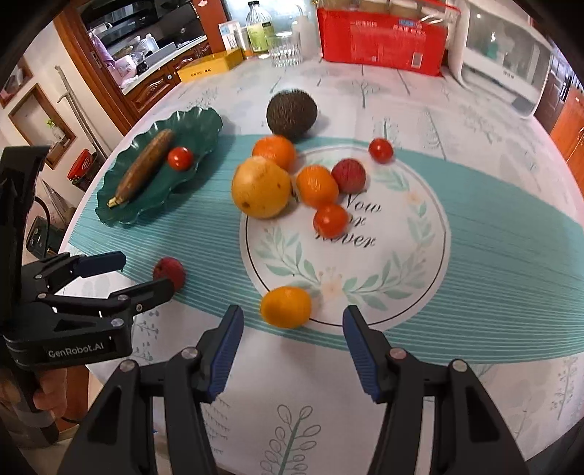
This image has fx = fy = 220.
1. Tell me how wide the large yellow fruit seen at column 260, row 185 is.
about 5.1 cm
2. closer to camera: the large yellow fruit seen at column 260, row 185 or the avocado seen at column 291, row 114?
the large yellow fruit
